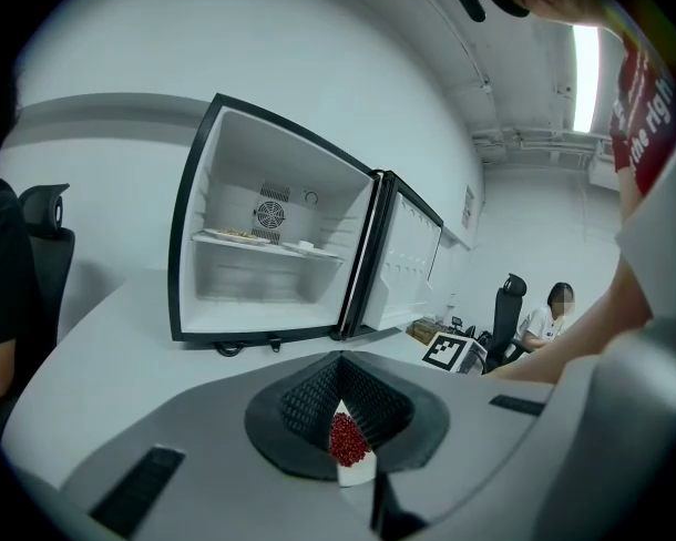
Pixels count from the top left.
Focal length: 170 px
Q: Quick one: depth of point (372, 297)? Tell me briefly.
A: The camera is separated from point (372, 297) by 0.446 metres.
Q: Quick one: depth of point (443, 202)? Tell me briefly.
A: The camera is separated from point (443, 202) by 1.488 metres.
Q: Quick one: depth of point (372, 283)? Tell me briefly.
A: The camera is separated from point (372, 283) by 0.436 metres.
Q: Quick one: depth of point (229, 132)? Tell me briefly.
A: The camera is separated from point (229, 132) by 0.238 metres.
